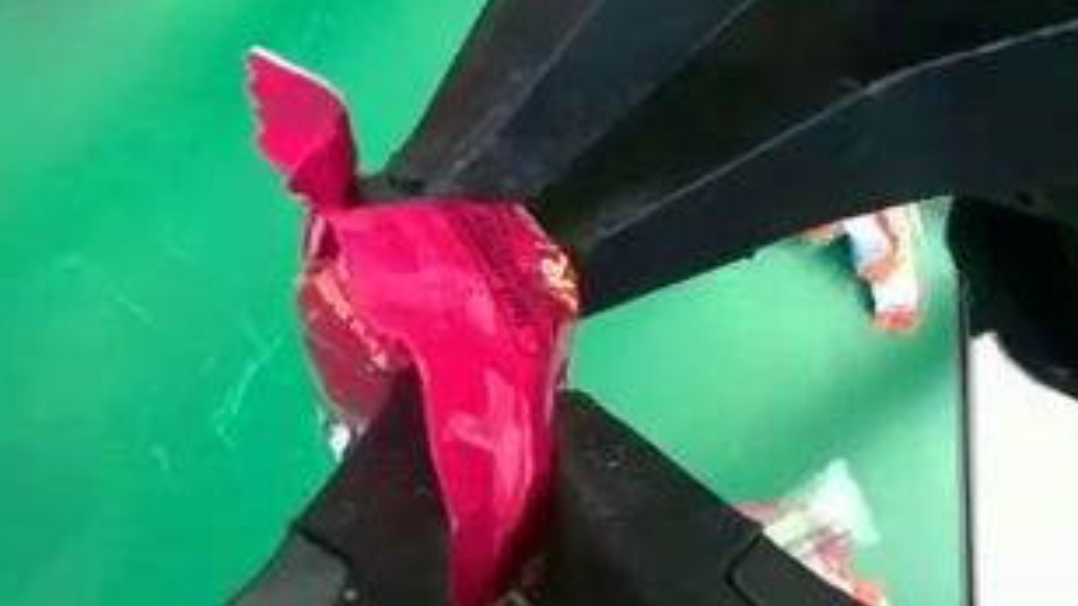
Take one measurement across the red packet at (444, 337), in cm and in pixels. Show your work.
Physical size: about 2.5 cm
Endpoints: (316, 369), (575, 305)
Size in the image = sqrt((575 - 316)^2 + (369 - 305)^2) = 267 px
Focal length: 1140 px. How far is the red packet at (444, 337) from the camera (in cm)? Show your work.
Depth = focal length * physical size / size in the image = 1140 * 2.5 / 267 = 10.7 cm
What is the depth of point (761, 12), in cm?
14.5
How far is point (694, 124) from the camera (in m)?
0.13
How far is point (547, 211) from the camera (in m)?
0.12
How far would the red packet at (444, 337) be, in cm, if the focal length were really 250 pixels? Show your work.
Depth = focal length * physical size / size in the image = 250 * 2.5 / 267 = 2.3 cm
